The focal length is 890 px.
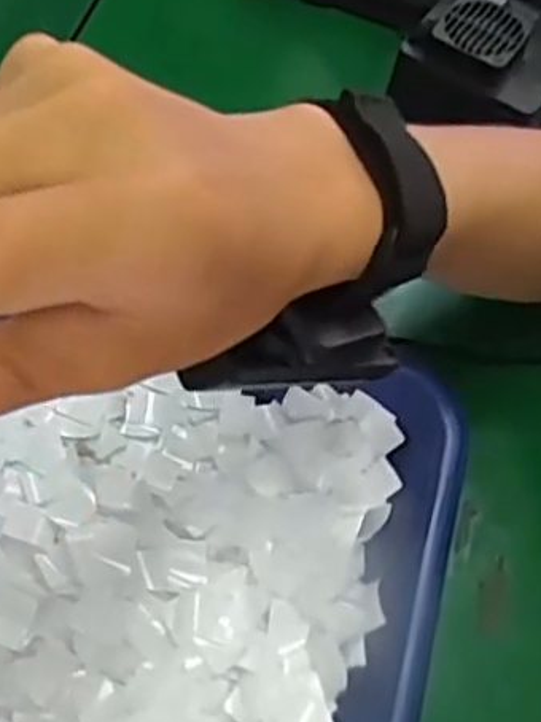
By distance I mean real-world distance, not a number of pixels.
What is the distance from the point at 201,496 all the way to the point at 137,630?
57 millimetres

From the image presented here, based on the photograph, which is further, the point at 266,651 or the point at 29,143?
the point at 266,651

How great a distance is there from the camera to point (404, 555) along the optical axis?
35.7cm

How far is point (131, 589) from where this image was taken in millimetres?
342

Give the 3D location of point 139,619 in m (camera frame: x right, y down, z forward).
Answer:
(-0.050, 0.094, 0.339)

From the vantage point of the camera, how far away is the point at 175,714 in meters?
0.326

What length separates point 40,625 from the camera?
331mm

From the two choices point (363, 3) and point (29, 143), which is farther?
point (363, 3)

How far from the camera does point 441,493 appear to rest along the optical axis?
362 millimetres

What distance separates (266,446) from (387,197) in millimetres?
166

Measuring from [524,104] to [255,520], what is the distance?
0.244m

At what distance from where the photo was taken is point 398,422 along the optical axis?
382mm

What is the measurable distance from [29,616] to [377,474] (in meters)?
0.147

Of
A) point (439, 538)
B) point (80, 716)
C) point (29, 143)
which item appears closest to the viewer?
point (29, 143)

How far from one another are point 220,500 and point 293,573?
0.131ft

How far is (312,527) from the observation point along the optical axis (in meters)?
0.366

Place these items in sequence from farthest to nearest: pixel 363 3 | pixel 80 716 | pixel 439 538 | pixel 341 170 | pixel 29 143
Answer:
1. pixel 363 3
2. pixel 439 538
3. pixel 80 716
4. pixel 341 170
5. pixel 29 143

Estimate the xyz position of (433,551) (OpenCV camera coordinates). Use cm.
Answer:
(6.0, 7.0, 35.5)

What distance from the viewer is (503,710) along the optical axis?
1.212 feet

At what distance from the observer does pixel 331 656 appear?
1.105ft

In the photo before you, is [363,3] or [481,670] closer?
[481,670]

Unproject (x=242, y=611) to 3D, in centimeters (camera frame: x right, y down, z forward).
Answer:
(-1.2, 9.2, 34.6)

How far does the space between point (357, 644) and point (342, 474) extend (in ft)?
0.229
